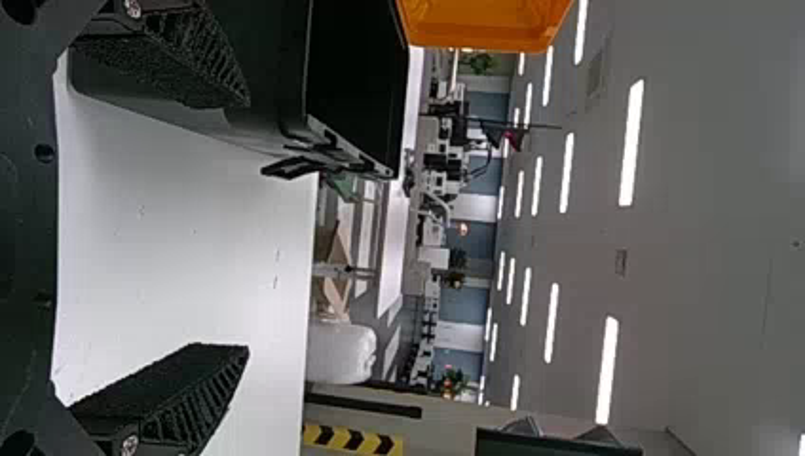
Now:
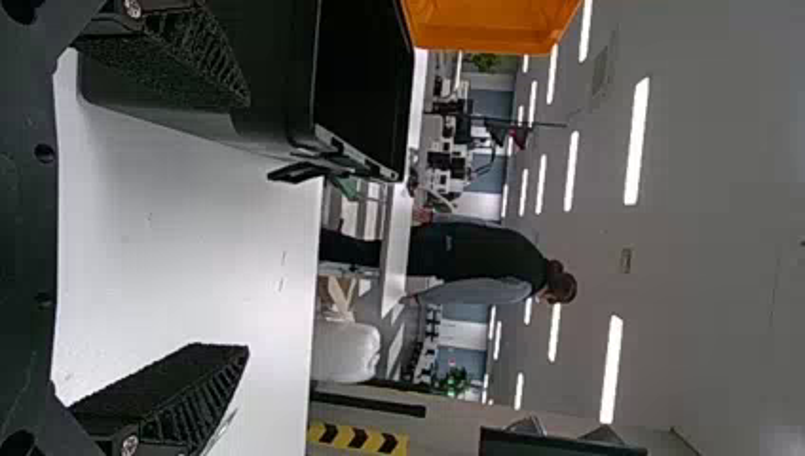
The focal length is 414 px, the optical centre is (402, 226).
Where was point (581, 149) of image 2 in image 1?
[577, 150]
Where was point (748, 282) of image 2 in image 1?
[742, 282]
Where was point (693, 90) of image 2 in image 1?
[687, 92]
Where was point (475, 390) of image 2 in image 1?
[472, 392]
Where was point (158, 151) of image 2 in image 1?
[150, 144]
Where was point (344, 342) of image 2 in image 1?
[340, 344]
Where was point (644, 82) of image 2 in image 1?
[639, 84]
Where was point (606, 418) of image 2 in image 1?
[602, 419]
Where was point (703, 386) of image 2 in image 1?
[698, 386]
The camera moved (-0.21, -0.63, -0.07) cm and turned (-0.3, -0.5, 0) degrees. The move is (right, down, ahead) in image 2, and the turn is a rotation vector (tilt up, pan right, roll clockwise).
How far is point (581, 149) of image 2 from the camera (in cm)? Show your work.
Match in image 1: (577, 150)
Lens distortion: small
Corrected for the turn = (577, 150) rotated by (0.3, 0.5, 0) degrees = (581, 147)
Disparity in y = 147 - 149 = -2 px, too small to triangulate
Estimated depth ≈ 618.1 cm
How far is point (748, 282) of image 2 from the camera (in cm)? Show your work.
Match in image 1: (742, 282)
Lens distortion: small
Corrected for the turn = (742, 282) rotated by (0.3, 0.5, 0) degrees = (748, 280)
Disparity in y = 280 - 282 = -2 px, too small to triangulate
Estimated depth ≈ 241.5 cm
